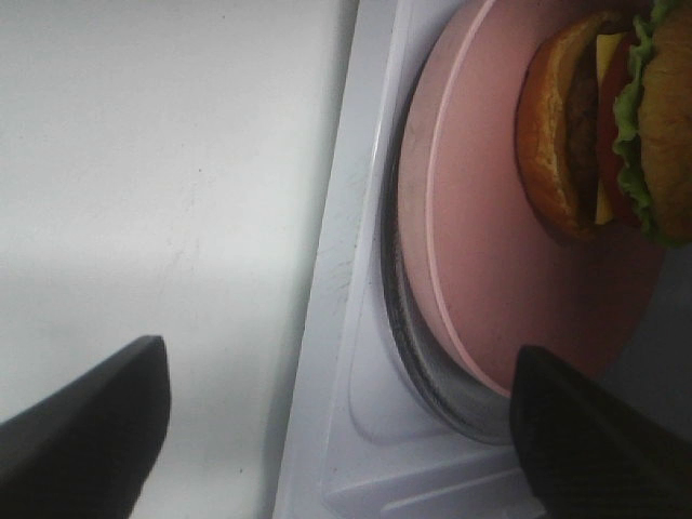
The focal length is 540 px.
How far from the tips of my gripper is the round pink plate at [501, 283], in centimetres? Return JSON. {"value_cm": 16.6}
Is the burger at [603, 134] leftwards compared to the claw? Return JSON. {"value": false}
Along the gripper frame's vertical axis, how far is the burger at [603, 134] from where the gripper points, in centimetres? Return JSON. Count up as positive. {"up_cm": 3.3}
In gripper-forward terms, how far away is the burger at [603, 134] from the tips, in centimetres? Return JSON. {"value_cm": 12.2}
